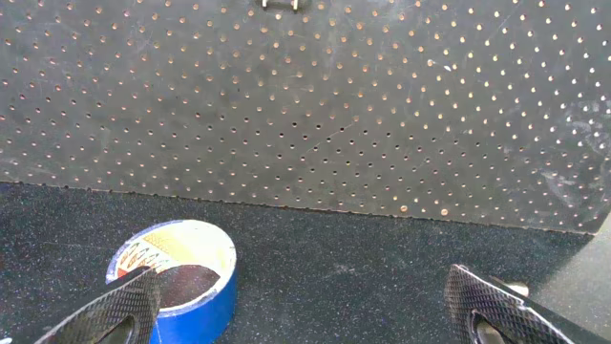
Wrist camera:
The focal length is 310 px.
- What is the projected distance from the fingertips to the pegboard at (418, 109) along the approach direction? Tell me briefly.
- 9.9 inches from the fingertips.
- With respect to the gripper, is the tape roll located on the left or on the right? Tell me briefly.
- I'd say left.
- Please report the distance between the lens and the tape roll. Tell me briefly.
- 10.8 inches or so.
- In which lateral direction, left or right, does the pegboard sit relative to the gripper? Tell me briefly.
- Should be right.
